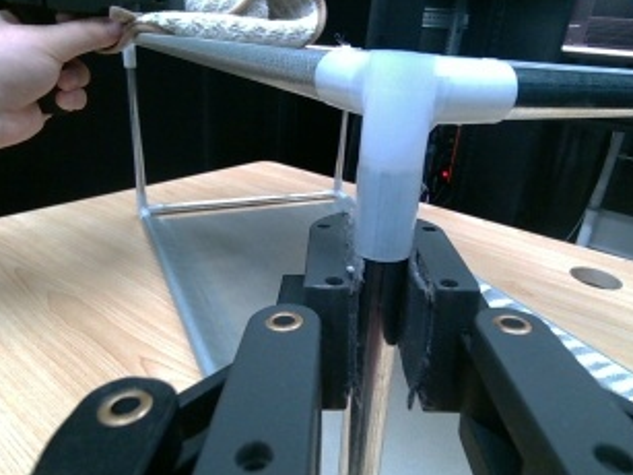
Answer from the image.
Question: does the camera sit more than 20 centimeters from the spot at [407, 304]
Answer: no

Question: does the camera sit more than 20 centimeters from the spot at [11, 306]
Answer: yes

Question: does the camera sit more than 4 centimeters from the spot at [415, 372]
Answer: yes

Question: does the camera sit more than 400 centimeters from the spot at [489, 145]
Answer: no

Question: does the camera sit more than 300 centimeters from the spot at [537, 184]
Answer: no

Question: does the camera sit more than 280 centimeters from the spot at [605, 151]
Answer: no

